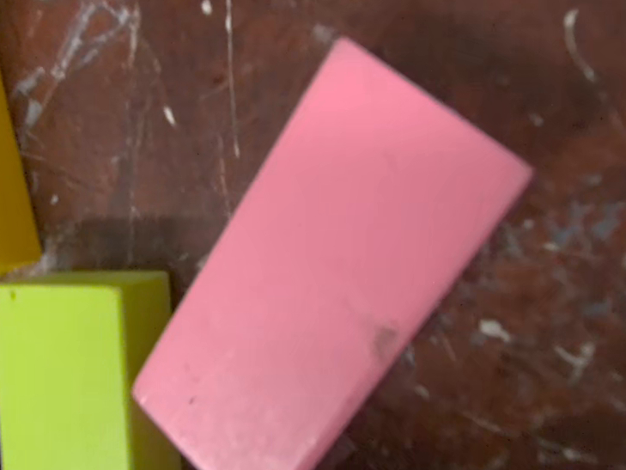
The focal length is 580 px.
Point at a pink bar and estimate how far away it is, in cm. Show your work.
Position in the image: (373, 204)
Edges: (187, 456), (439, 104)
Apparent span = sqrt((439 - 187)^2 + (456 - 104)^2) = 433 px
Real span ≈ 5.9 cm
Distance from the camera = focal length * real span / apparent span = 580 * 5.9 / 433 = 7.9 cm
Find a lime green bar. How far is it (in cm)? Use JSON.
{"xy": [94, 469], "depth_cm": 9.6}
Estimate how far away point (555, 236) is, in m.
0.08
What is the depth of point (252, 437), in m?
0.08
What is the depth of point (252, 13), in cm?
9.5
